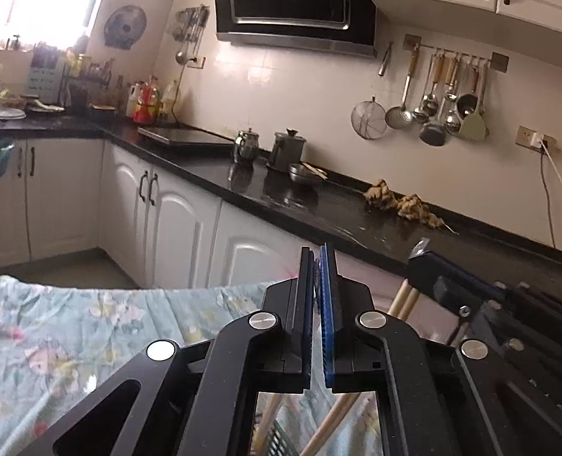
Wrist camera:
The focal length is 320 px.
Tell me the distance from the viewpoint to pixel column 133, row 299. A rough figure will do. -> 62 centimetres.
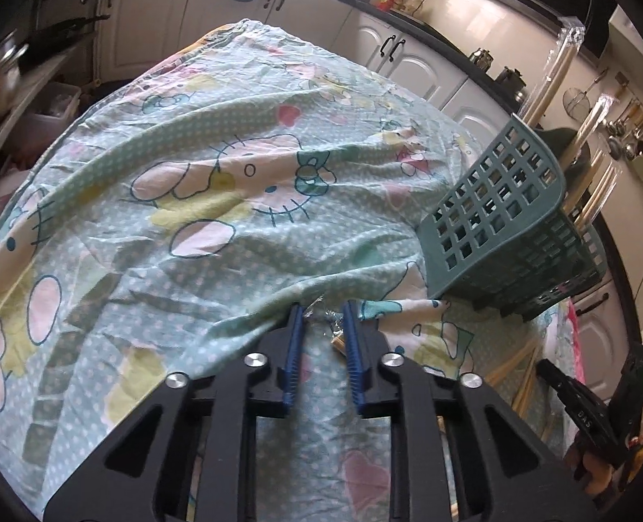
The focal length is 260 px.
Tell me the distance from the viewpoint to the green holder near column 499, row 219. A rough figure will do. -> 12 centimetres.
